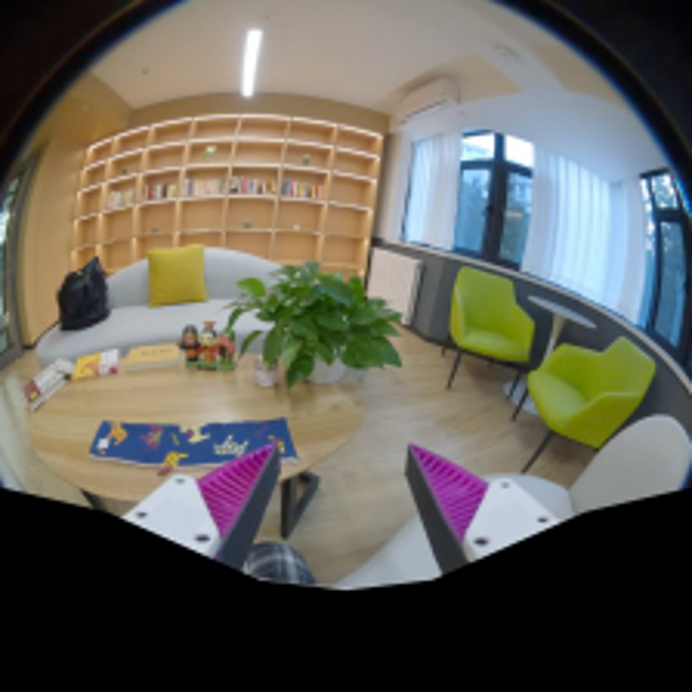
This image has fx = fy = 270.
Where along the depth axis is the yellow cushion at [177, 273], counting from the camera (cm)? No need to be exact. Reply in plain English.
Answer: The distance between the lens and the yellow cushion at [177, 273] is 139 centimetres.
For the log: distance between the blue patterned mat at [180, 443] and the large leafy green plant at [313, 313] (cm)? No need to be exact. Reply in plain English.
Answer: The blue patterned mat at [180, 443] and the large leafy green plant at [313, 313] are 43 centimetres apart.
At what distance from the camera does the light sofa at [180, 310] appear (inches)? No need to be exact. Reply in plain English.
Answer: The distance from the camera to the light sofa at [180, 310] is 52 inches.
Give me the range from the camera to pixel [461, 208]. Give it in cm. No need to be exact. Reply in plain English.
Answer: Pixel [461, 208] has a depth from the camera of 263 centimetres.
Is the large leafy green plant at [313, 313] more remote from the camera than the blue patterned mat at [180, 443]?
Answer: Yes.
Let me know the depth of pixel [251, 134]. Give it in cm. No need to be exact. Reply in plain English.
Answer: In camera coordinates, pixel [251, 134] has a depth of 220 centimetres.
